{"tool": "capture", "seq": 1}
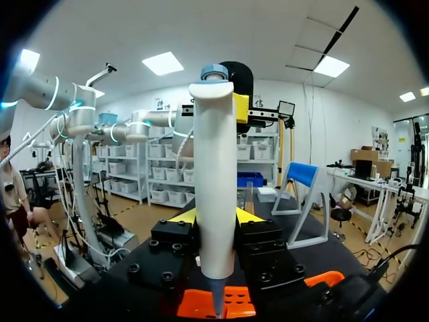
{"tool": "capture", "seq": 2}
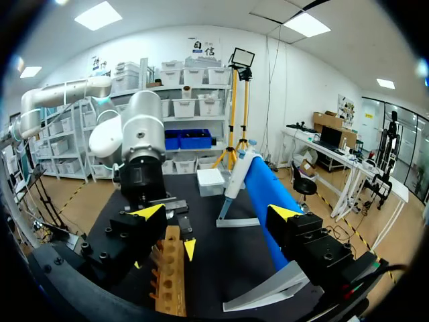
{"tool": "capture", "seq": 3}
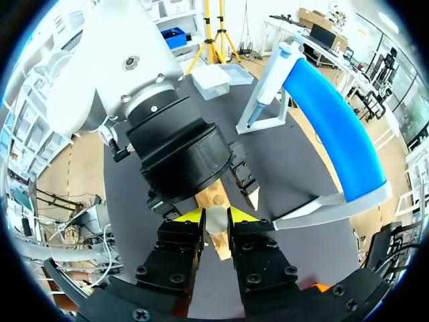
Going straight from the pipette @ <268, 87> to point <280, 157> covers 0.2 m.
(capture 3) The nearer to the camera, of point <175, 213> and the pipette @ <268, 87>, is point <175, 213>.
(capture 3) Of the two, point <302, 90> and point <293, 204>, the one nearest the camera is point <302, 90>.
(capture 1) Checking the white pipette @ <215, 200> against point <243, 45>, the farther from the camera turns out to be point <243, 45>.
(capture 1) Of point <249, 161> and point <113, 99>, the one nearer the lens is point <249, 161>.
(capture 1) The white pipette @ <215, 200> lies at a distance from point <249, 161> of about 2.1 m.
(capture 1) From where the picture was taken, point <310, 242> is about 0.3 m away.
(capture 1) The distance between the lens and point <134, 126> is 0.7 m.
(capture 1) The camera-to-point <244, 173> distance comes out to 2.6 m.
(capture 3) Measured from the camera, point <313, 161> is 0.4 m away.
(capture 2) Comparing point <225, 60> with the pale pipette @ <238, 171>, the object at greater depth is point <225, 60>.
